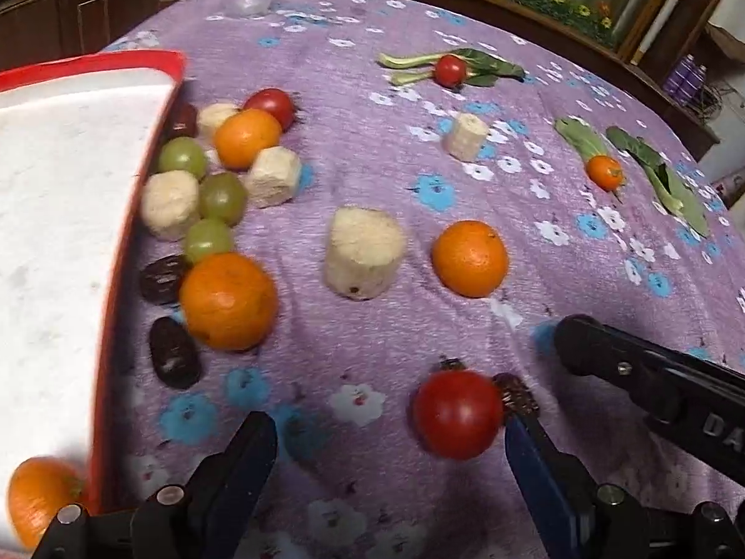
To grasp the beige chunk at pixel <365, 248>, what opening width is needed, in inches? 1
